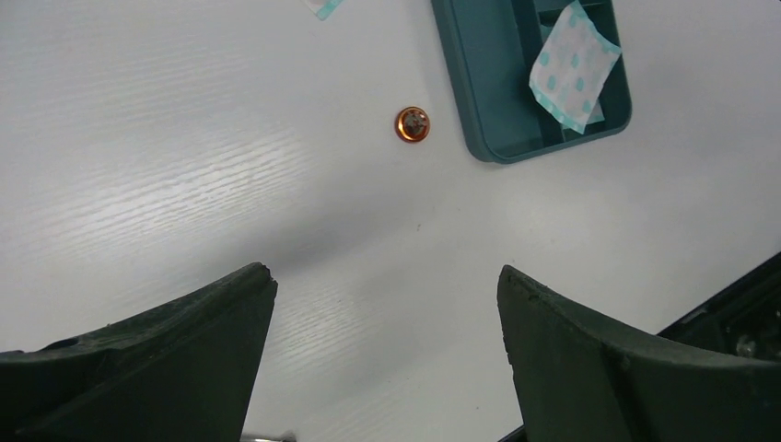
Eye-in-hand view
forward TCP travel left to the teal-printed bandage packet at (578, 55) - 22.8 centimetres
the divided blue-teal tray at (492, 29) lateral displacement from the gripper axis - 8.0 centimetres to the right
